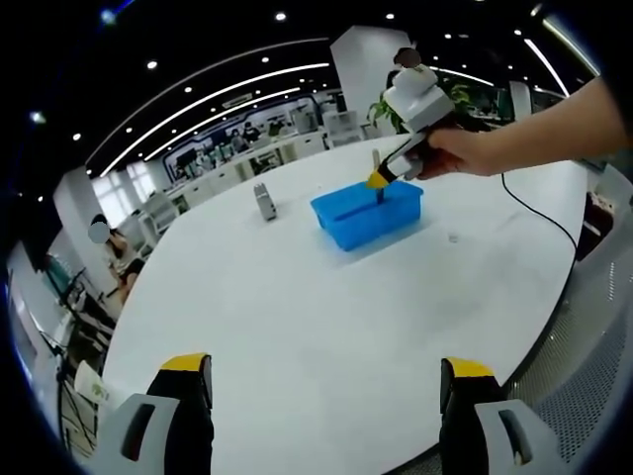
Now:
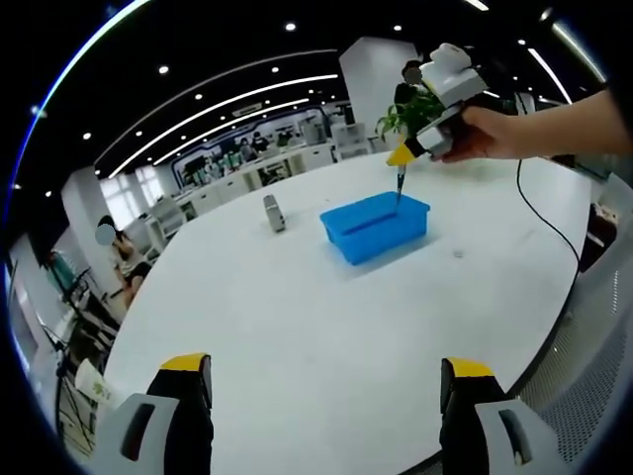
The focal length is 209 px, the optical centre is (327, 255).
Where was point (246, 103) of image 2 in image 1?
[236, 94]
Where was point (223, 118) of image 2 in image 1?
[213, 110]
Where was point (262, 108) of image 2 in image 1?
[253, 98]
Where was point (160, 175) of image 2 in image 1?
[152, 170]
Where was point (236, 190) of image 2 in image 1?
[228, 181]
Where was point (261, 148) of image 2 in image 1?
[252, 139]
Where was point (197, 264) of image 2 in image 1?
[189, 257]
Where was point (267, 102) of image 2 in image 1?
[257, 92]
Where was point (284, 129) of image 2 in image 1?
[275, 118]
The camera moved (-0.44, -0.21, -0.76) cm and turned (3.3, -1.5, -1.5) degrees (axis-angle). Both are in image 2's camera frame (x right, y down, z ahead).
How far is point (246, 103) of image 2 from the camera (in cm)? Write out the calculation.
Match in image 1: (236, 94)
Lens distortion: too large to triangulate
Estimated depth ≈ 394.7 cm
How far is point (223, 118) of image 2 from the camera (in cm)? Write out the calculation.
Match in image 1: (213, 110)
Lens distortion: too large to triangulate
Estimated depth ≈ 407.5 cm
